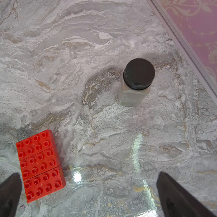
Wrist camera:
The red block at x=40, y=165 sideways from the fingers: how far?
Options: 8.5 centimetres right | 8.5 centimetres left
8.5 centimetres left
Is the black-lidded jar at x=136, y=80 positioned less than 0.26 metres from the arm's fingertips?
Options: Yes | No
Yes
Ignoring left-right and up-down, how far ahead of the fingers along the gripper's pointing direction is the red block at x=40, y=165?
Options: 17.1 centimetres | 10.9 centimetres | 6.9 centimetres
10.9 centimetres
